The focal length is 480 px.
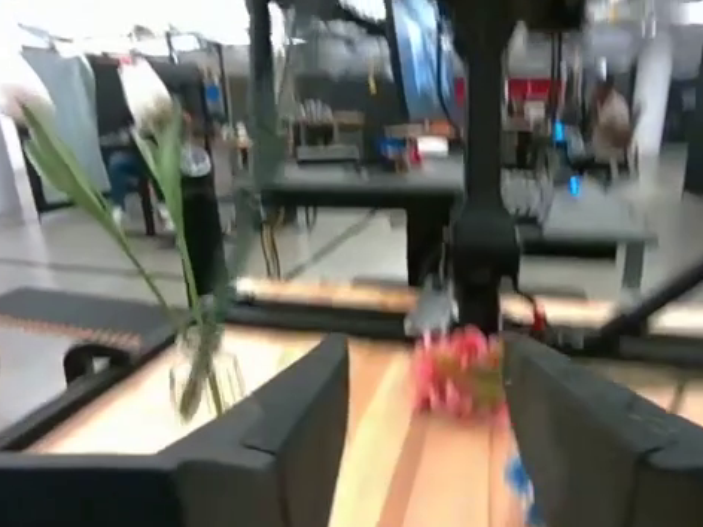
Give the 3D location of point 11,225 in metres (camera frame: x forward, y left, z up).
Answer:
(4.998, 3.377, 0.375)

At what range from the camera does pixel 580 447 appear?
70 mm

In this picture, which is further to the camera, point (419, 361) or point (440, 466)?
point (419, 361)

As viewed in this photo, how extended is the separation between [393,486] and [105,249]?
436.3 cm

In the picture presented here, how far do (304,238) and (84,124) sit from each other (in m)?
2.696

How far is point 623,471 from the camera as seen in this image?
59 millimetres

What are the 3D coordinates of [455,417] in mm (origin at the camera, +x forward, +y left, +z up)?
(443, -97, -144)

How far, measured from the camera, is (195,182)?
4.733 ft

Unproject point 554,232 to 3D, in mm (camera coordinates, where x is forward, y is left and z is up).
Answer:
(824, -357, 53)

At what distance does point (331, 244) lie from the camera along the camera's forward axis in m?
4.005

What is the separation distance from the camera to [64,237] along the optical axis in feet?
14.957

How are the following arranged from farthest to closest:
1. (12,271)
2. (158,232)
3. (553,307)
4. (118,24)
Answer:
(118,24), (158,232), (12,271), (553,307)

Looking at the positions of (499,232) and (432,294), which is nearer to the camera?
(499,232)

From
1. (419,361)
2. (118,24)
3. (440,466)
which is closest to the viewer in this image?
(440,466)

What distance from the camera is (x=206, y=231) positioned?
1.481 metres

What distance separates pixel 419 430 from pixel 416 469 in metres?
0.050

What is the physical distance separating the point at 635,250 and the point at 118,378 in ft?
2.711

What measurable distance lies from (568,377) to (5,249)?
5050mm

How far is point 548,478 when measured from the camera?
0.266 feet

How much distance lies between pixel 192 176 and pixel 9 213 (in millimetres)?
5031

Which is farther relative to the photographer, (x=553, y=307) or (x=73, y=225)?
(x=73, y=225)

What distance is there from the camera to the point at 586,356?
1.707ft

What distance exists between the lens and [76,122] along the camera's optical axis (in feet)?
16.264
